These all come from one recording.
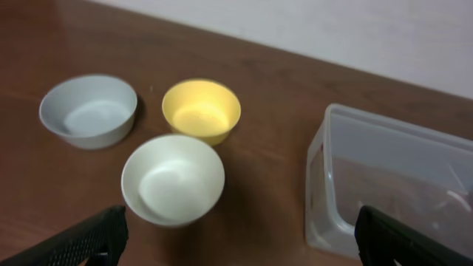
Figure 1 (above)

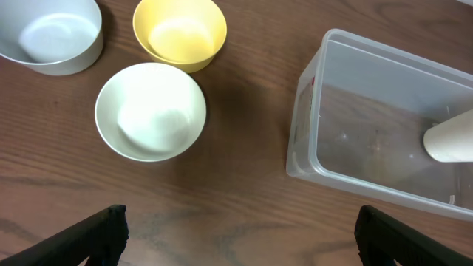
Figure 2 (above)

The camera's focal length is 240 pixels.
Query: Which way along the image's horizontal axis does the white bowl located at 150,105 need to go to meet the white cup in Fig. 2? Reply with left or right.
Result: Right
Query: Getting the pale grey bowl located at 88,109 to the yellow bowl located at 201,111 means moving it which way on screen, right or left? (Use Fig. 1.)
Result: Right
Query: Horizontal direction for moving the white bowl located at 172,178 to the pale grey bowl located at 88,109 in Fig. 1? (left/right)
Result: Left
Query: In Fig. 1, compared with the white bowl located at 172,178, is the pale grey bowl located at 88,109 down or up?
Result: Up
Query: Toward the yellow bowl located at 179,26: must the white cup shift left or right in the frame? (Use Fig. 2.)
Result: Left
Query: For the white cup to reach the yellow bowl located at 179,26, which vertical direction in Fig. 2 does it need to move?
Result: Up
